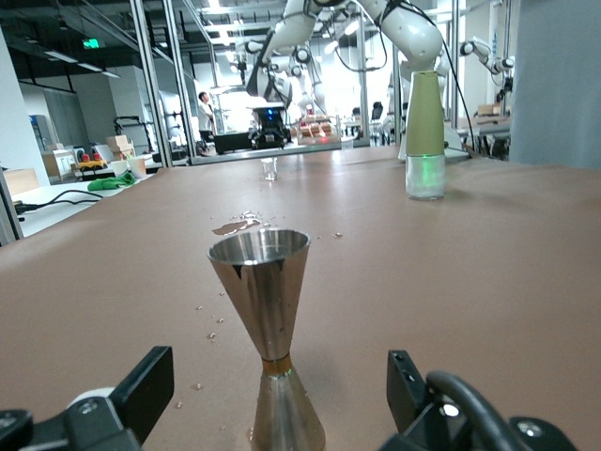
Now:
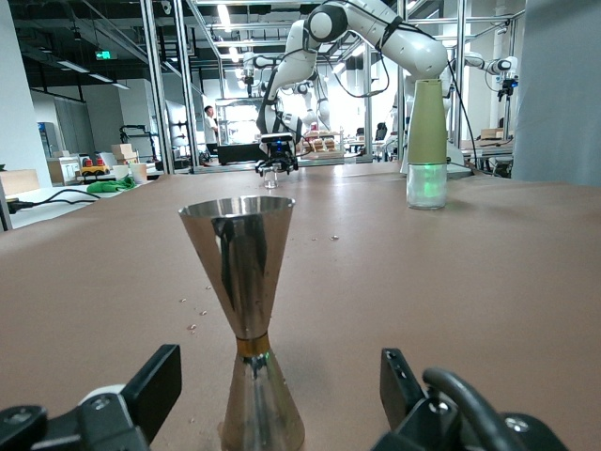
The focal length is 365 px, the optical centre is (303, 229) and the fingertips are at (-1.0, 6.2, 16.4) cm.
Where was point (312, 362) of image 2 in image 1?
[326, 367]
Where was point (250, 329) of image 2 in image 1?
[274, 352]
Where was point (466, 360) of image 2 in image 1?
[470, 359]
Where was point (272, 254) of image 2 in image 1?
[293, 289]
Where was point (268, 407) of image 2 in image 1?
[292, 418]
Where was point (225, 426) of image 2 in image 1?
[255, 434]
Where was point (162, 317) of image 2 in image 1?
[182, 326]
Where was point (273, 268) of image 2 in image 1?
[294, 300]
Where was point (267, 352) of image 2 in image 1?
[289, 369]
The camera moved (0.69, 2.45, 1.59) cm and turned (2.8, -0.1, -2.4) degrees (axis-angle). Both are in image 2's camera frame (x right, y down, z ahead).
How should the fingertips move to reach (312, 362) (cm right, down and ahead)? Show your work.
Match in image 1: (326, 367)
Lens distortion: small
Without the rotation = (326, 367) rotated by (-2.8, 0.1, 2.4) degrees = (321, 389)
Shift in y = 389 - 362 = 27 px
Pixels from centre = 389 - 229 = 160 px
Depth = (focal length × move down - pixels from centre × move ahead) / shift = (365 × 2.45 - 160 × 1.59) / 27 = (894.25 - 254.4) / 27 = 639.85 / 27 = 23.7 cm
Right of the camera = (x - centre x) × depth / focal length = (312 - 303) × 23.7 / 365 = 0.6 cm
Down from the camera = (y - centre y) × depth / focal length = (362 - 229) × 23.7 / 365 = 8.6 cm
Offset = (right, down, depth) - fingertips = (0.6, 8.6, 23.7) - (-1.0, 6.2, 16.4) = (1.6, 2.4, 7.3) cm
Between the fingers? no
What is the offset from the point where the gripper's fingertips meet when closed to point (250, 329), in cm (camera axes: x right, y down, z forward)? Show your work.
Match in image 1: (274, 352)
Lens distortion: small
Without the rotation = (274, 352) rotated by (-2.8, 0.1, 2.4) degrees = (269, 371)
Shift in y = 371 - 329 = 42 px
Pixels from centre = 371 - 229 = 142 px
Depth = (focal length × move down - pixels from centre × move ahead) / shift = (365 × 2.45 - 142 × 1.59) / 42 = (894.25 - 225.78) / 42 = 668.47 / 42 = 15.9 cm
Right of the camera = (x - centre x) × depth / focal length = (250 - 303) × 15.9 / 365 = -2.3 cm
Down from the camera = (y - centre y) × depth / focal length = (329 - 229) × 15.9 / 365 = 4.4 cm
Offset = (right, down, depth) - fingertips = (-2.3, 4.4, 15.9) - (-1.0, 6.2, 16.4) = (-1.3, -1.8, -0.5) cm
Between the fingers? no
